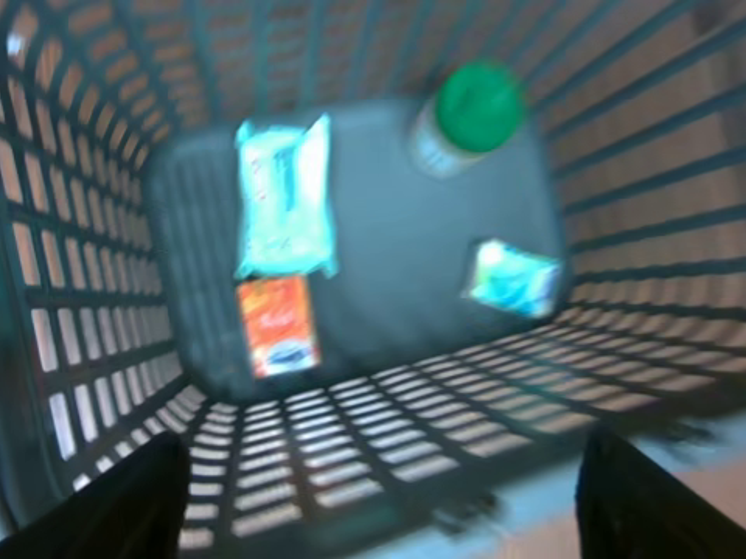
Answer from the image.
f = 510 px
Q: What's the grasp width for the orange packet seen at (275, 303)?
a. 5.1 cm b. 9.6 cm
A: a. 5.1 cm
